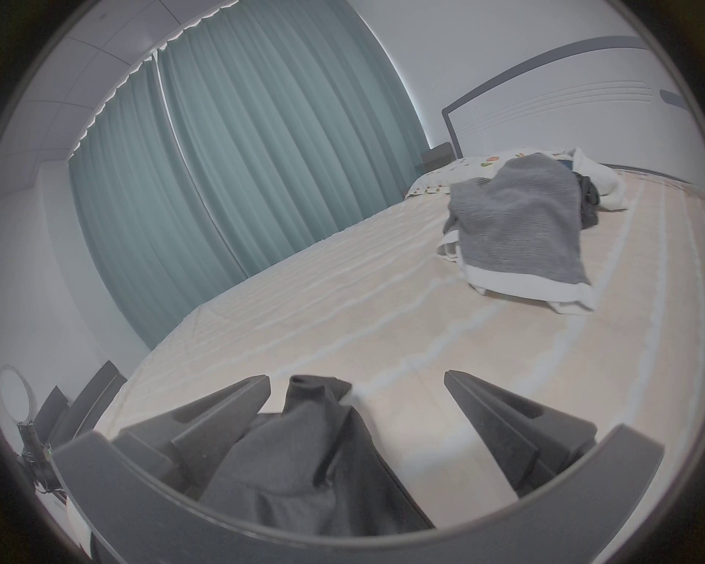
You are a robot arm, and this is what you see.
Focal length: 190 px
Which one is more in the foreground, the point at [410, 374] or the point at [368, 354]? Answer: It looks like the point at [410, 374] is nearer.
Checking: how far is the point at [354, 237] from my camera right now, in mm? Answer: Around 743 millimeters.
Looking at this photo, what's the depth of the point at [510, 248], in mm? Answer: Estimated at 157 millimeters.
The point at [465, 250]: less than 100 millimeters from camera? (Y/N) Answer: N.
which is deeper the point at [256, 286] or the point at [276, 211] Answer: The point at [276, 211] lies farther out.
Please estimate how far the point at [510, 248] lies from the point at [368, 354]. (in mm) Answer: Roughly 184 millimeters.
